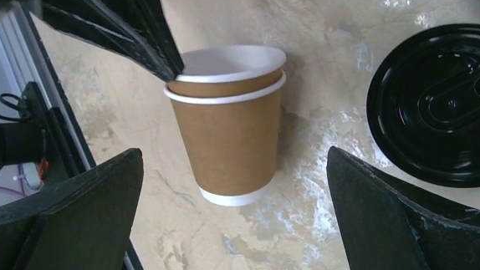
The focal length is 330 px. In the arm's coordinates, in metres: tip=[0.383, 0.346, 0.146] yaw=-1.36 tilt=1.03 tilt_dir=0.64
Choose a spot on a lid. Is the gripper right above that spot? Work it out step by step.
Lid: pixel (433, 93)
Going straight down, the gripper lands at: (330, 140)
Offset right in the picture ≈ 0.071 m
Offset up in the picture ≈ 0.032 m
Picture right, in the arm's axes = (cos(yaw), sin(yaw)) = (cos(-1.36), sin(-1.36)) = (0.209, -0.978)
Picture up, in the arm's axes = (-sin(yaw), cos(yaw)) = (0.978, 0.209)
Move = offset right · picture right + offset up · picture up = 0.071 · (0.209, -0.978) + 0.032 · (0.978, 0.209) = (0.046, -0.063) m
Target = tip + move = (0.383, 0.346) + (0.046, -0.063) = (0.429, 0.283) m
Length of the move = √(0.046² + (-0.063)²) = 0.078 m
Lined up (within 0.02 m)? 0.078 ≥ 0.02, so no
